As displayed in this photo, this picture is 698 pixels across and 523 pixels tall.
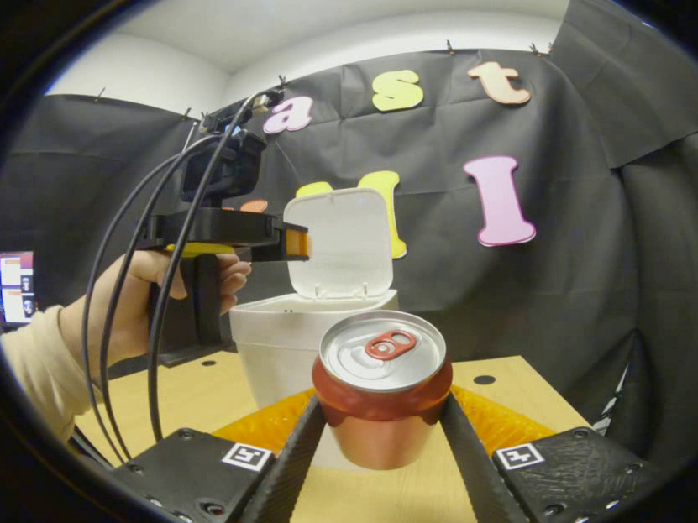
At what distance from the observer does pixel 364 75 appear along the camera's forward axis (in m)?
0.86

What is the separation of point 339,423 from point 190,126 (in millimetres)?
1687

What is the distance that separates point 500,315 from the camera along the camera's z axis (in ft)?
2.12

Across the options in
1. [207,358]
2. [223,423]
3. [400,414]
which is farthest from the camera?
[207,358]

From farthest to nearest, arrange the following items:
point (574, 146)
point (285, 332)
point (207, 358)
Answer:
point (207, 358), point (574, 146), point (285, 332)

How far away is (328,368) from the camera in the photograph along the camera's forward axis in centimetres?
10.7

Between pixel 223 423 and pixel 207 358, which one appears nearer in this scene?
pixel 223 423

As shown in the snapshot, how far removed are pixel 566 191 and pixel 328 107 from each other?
91.4 centimetres

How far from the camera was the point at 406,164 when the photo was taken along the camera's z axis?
773 mm

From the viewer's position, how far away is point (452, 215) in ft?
2.31

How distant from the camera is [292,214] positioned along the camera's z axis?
473 millimetres

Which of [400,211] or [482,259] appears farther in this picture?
[400,211]

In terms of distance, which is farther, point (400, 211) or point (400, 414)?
point (400, 211)

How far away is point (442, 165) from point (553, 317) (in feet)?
2.00

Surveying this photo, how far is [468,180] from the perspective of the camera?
68.9cm

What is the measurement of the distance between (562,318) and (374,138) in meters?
0.88

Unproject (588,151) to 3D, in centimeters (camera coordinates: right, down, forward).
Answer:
(71.9, -40.9, 50.7)

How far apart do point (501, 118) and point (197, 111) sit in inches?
62.89

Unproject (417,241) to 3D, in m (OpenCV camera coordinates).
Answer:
(0.192, -0.066, 0.743)

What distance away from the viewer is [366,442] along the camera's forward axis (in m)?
0.11

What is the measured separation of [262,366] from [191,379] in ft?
1.84

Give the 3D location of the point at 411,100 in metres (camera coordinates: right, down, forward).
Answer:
(0.197, -0.660, 0.780)

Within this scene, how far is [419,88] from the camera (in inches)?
30.22
